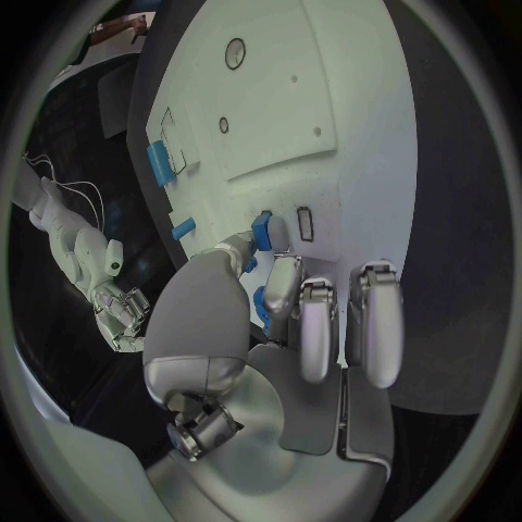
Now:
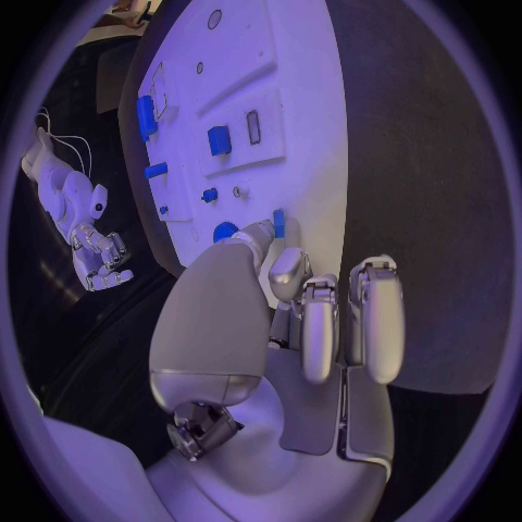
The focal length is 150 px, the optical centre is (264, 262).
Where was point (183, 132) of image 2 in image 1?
[209, 191]
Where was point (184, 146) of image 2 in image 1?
[212, 206]
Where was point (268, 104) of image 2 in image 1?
[322, 199]
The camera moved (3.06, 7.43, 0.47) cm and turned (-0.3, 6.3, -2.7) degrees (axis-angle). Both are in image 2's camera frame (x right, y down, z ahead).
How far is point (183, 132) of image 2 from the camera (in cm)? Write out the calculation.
Match in image 1: (209, 191)
Lens distortion: too large to triangulate
Depth by eye ≈ 17.0 cm
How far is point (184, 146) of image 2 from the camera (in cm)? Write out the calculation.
Match in image 1: (212, 206)
Lens distortion: too large to triangulate
Depth by eye ≈ 18.2 cm
